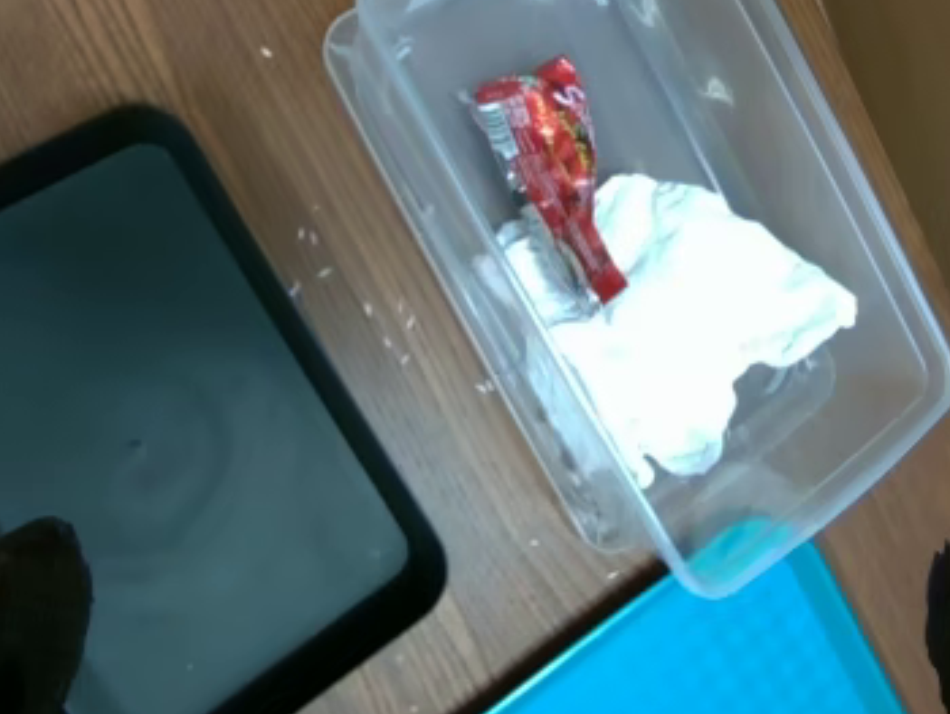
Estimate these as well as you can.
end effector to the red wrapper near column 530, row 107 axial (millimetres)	387
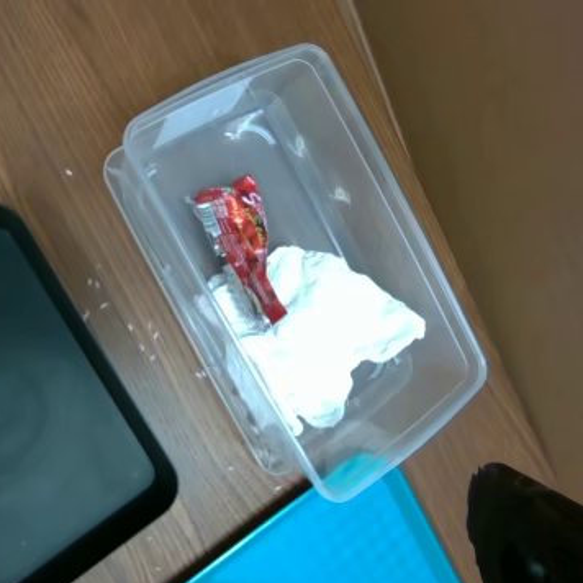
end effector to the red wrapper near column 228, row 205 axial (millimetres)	382
